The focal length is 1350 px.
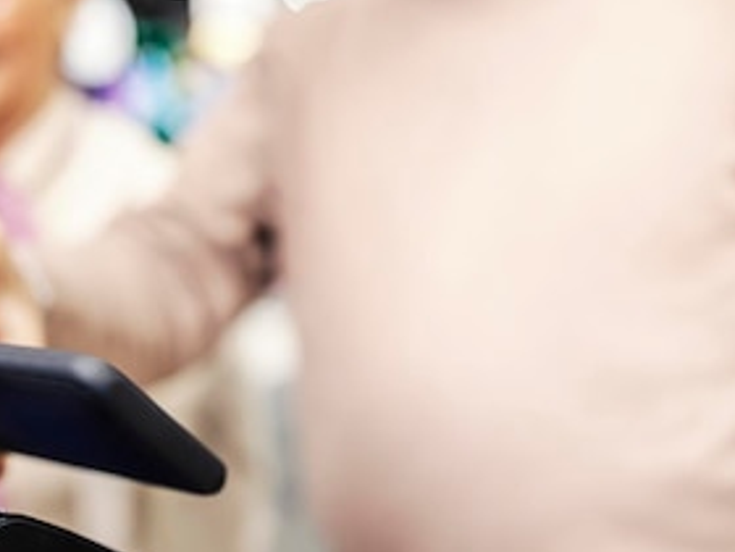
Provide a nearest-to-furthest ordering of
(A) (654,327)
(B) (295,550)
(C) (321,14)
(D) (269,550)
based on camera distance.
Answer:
(A) (654,327), (C) (321,14), (D) (269,550), (B) (295,550)

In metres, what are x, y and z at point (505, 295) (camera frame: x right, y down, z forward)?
(0.11, 0.02, 1.12)

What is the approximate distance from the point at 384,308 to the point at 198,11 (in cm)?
1927

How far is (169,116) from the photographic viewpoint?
11.9 metres

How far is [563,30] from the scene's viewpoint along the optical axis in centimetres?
117

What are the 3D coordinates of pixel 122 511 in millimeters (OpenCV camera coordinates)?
(-205, 196, 1135)

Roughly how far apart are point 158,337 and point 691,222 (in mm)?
445

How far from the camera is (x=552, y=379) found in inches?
43.7

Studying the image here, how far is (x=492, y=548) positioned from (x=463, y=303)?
0.20 metres

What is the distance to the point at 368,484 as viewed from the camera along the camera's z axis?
3.91ft

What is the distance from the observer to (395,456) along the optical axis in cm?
116

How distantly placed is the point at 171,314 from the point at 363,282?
0.17 metres

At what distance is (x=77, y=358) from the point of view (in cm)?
53

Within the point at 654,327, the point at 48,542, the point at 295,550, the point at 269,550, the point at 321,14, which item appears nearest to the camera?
the point at 48,542

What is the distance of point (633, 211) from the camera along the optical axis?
111 cm

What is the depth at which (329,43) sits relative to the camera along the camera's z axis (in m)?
1.28

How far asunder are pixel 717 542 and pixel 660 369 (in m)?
0.15

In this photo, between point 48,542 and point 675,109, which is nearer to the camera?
point 48,542

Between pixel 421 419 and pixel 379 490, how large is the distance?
84 millimetres

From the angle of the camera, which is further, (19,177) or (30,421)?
(19,177)

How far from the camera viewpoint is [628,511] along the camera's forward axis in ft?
3.64

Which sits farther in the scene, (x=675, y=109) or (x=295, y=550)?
(x=295, y=550)

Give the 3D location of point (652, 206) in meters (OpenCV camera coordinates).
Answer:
(0.23, -0.06, 1.11)
